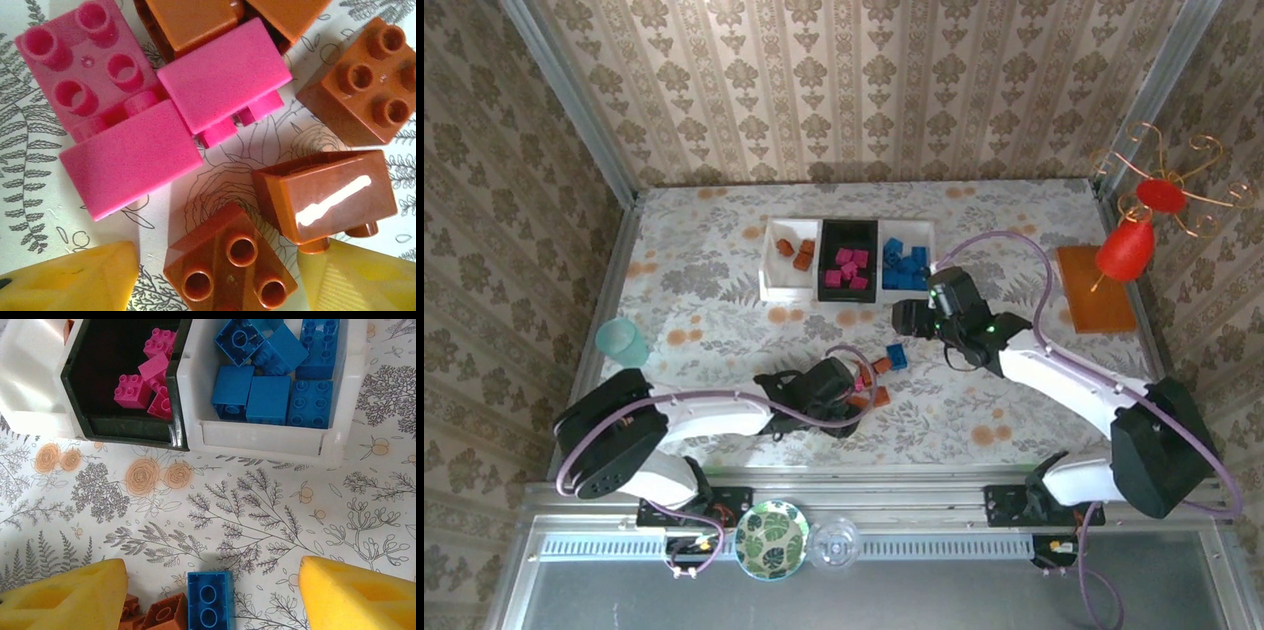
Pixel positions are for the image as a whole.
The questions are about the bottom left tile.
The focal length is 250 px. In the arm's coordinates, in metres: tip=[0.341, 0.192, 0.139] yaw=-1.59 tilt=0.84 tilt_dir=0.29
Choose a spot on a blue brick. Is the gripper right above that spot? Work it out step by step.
Blue brick: at (210, 599)
Where the gripper would land: (262, 567)
Offset right in the picture ≈ -0.038 m
Offset up in the picture ≈ -0.023 m
Picture right, in the arm's axes = (cos(yaw), sin(yaw)) = (cos(-1.59), sin(-1.59)) = (-0.019, -1.000)
Picture up, in the arm's axes = (-sin(yaw), cos(yaw)) = (1.000, -0.019)
Move = offset right * picture right + offset up * picture up = -0.038 * (-0.019, -1.000) + (-0.023) * (1.000, -0.019) = (-0.022, 0.038) m
Goal = tip + move = (0.341, 0.192) + (-0.022, 0.038) = (0.319, 0.230) m
Length of the move = sqrt((-0.022)^2 + 0.038^2) = 0.044 m
Lined up (within 0.02 m)? 0.044 >= 0.02, so no
